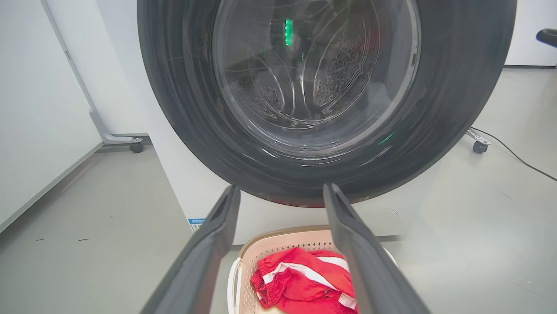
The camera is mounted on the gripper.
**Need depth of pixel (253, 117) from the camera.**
386 mm

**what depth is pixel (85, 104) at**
936 mm

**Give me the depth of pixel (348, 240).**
73 mm

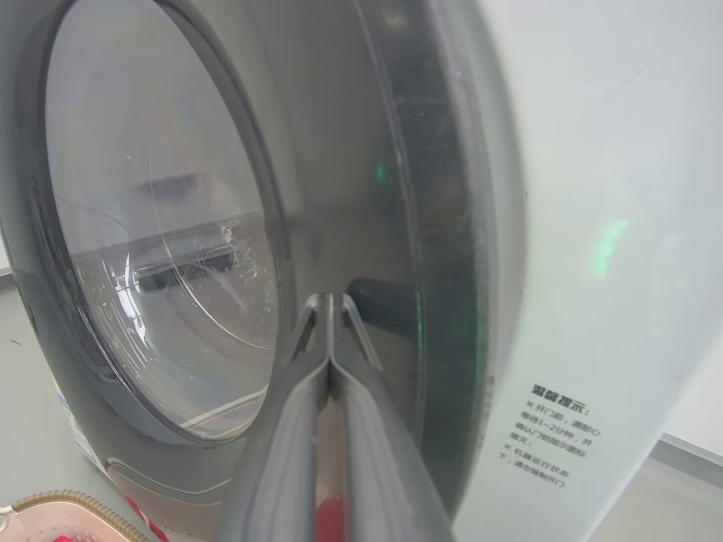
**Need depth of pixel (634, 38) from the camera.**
124 mm

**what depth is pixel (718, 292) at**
132 mm

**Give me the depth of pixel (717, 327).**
134 mm

